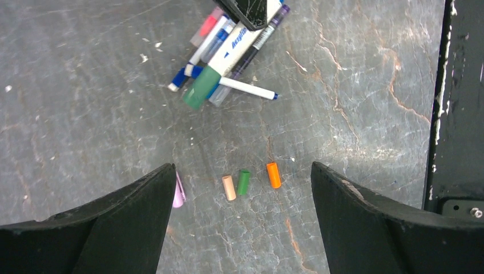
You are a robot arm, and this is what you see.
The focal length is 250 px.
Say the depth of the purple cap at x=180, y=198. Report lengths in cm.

31.7 cm.

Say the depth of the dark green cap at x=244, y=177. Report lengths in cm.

31.0 cm.

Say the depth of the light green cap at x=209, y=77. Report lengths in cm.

16.7 cm.

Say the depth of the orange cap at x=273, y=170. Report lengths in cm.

30.7 cm.

